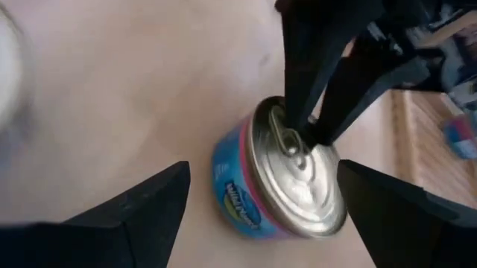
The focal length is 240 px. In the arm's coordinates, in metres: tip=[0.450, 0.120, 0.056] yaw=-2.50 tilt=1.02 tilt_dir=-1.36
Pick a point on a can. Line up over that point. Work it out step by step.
Can: at (279, 197)
Going straight down, the gripper lands at: (245, 182)
Error right in the picture ≈ 0.013 m
Error up in the picture ≈ -0.007 m
Picture right, in the arm's axes = (cos(yaw), sin(yaw)) = (cos(-2.50), sin(-2.50)) = (-0.801, -0.598)
Picture up, in the arm's axes = (-sin(yaw), cos(yaw)) = (0.598, -0.801)
Move = error right × picture right + error up × picture up = 0.013 × (-0.801, -0.598) + (-0.007) × (0.598, -0.801) = (-0.015, -0.002) m
New position = tip + move = (0.450, 0.120) + (-0.015, -0.002) = (0.435, 0.118) m
Length of the move = √((-0.015)² + (-0.002)²) = 0.015 m
Already lined up (within 0.02 m)? 0.015 < 0.02, so yes
